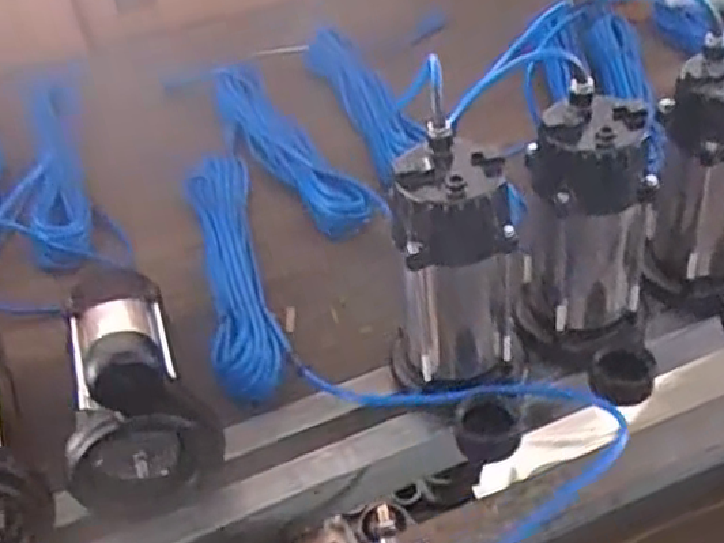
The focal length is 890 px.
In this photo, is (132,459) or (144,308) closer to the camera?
(132,459)

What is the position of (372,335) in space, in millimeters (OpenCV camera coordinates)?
(10, 63, 871)

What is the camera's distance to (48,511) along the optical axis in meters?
0.694

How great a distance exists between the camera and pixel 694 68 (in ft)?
2.440

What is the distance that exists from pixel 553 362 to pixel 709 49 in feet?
0.984

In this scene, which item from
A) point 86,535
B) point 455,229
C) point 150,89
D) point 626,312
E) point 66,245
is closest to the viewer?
point 455,229

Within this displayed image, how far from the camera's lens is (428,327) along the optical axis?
71.9cm

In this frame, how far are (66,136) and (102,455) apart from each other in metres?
0.734

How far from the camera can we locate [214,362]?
79.4 cm

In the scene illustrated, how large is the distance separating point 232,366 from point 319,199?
25.3 centimetres

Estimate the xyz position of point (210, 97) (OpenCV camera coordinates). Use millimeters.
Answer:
(-200, -230, 1179)

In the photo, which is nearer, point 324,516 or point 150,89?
point 324,516

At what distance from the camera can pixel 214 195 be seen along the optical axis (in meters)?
0.970

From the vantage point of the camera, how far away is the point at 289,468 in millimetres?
763

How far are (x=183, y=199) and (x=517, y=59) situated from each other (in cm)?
43.7

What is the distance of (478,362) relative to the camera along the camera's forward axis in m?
0.767

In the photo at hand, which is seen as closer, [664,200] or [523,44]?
[523,44]

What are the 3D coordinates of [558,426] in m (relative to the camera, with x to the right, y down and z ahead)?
(0.164, 0.129, 0.733)

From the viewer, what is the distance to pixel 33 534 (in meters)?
0.702

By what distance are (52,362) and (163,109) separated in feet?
1.507

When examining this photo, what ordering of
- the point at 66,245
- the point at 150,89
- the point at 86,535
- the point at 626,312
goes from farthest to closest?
the point at 150,89
the point at 66,245
the point at 626,312
the point at 86,535

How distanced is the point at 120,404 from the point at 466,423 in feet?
0.908

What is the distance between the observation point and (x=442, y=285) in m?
0.690
